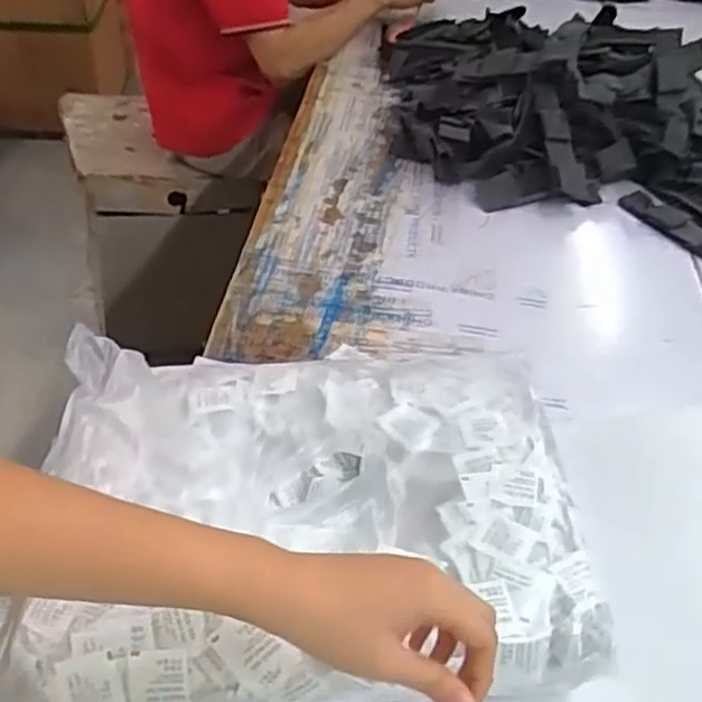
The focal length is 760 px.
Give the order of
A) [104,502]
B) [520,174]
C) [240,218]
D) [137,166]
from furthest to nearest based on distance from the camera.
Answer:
[240,218]
[137,166]
[520,174]
[104,502]

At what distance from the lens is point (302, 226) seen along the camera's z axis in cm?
106.4

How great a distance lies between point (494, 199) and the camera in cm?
116.5

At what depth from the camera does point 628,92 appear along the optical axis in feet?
4.18

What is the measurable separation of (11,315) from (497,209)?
65.83 inches

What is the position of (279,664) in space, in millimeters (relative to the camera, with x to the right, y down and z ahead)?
(-49, 212, 498)

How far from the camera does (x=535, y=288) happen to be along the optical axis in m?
0.99

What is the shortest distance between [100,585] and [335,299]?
24.35 inches

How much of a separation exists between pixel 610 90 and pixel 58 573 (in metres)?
1.20

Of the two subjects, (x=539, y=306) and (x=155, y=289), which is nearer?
(x=539, y=306)

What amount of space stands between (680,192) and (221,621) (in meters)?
0.98

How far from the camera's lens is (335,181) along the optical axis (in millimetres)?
1177

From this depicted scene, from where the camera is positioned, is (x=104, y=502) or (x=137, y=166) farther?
(x=137, y=166)

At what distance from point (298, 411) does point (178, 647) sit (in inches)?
9.47

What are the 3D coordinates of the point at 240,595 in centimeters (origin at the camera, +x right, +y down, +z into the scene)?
(-5.4, 11.9, 36.4)

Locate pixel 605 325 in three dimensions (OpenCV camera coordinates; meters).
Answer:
(0.316, -0.031, 0.955)

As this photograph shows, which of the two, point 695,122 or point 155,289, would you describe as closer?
point 695,122

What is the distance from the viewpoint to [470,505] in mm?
595

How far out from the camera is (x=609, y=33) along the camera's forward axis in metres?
1.40

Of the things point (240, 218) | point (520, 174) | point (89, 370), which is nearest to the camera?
point (89, 370)

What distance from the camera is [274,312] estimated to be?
3.011 feet

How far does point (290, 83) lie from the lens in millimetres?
1572

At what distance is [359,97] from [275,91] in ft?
1.07
